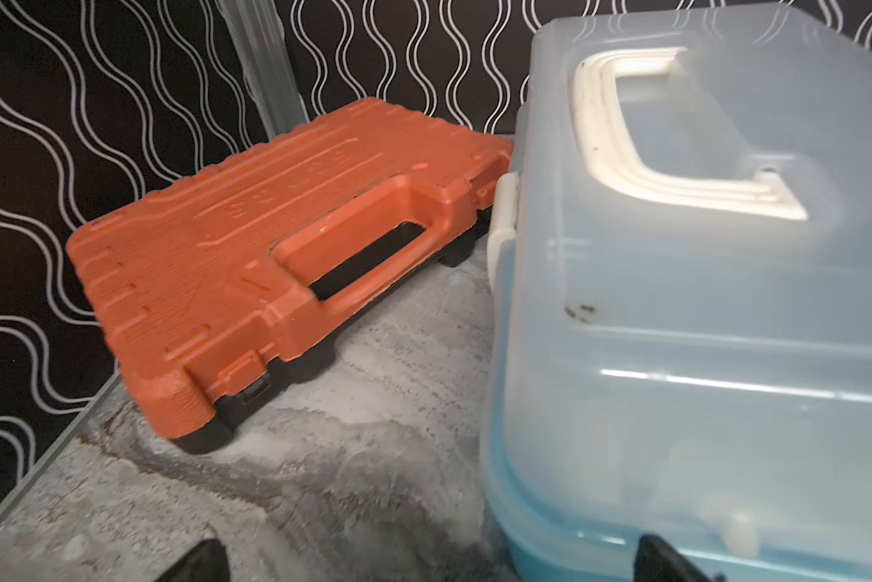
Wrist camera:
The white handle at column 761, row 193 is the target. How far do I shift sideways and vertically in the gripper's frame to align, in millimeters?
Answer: right by 96, up by 50
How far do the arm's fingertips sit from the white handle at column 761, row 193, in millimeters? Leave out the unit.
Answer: 124
